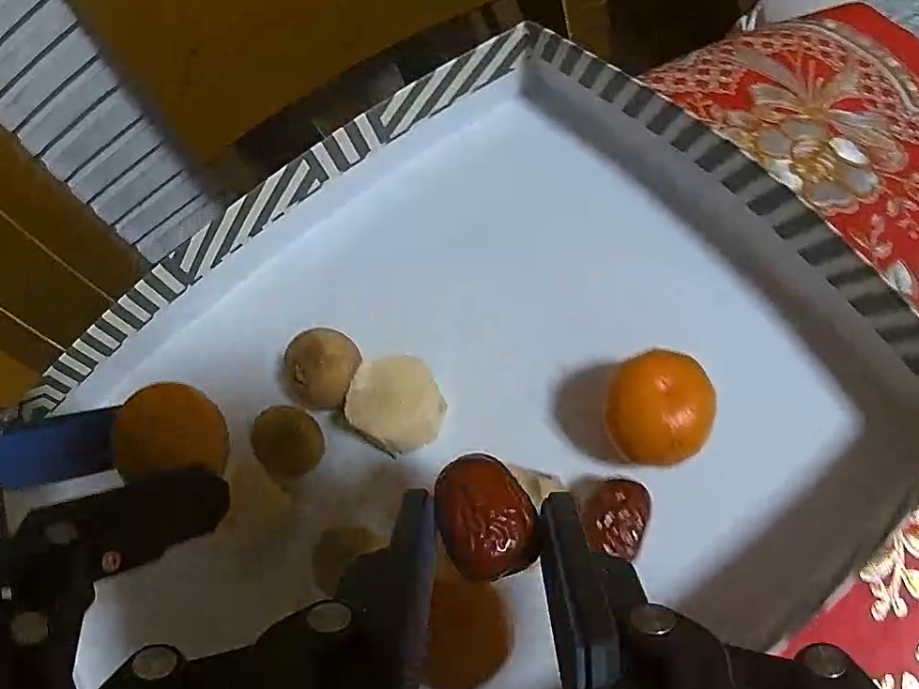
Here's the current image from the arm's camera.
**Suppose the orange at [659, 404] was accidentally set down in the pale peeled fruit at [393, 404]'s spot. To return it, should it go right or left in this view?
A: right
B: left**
A

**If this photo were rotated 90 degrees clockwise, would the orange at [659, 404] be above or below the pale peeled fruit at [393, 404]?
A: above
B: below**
B

